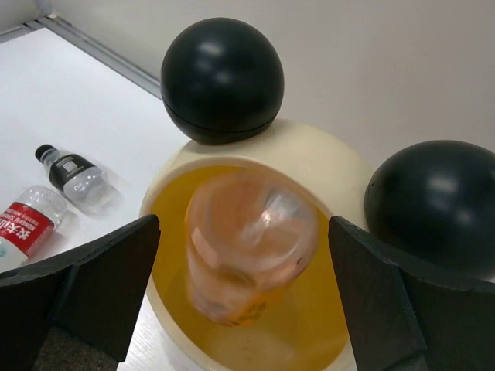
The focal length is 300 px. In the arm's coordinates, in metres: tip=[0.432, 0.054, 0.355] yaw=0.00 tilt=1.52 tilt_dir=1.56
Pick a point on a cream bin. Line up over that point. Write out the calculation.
Cream bin: pixel (329, 165)
Going straight down, the gripper lands at: (230, 259)
Offset right in the image ≈ 0.050 m
Offset up in the image ≈ 0.043 m
Image right, in the arm's axes = (cos(yaw), sin(yaw)) = (cos(0.00), sin(0.00)) = (1.000, 0.000)
Image up, in the arm's axes = (-sin(yaw), cos(yaw)) = (0.000, 1.000)
Move = offset right · image right + offset up · image up = 0.050 · (1.000, 0.000) + 0.043 · (0.000, 1.000) = (0.050, 0.043) m
Target = tip + move = (0.432, 0.054) + (0.050, 0.043) = (0.482, 0.097) m
Distance to move = √(0.050² + 0.043²) = 0.066 m
Lined up before the move (within 0.02 m)? 0.066 ≥ 0.02, so no
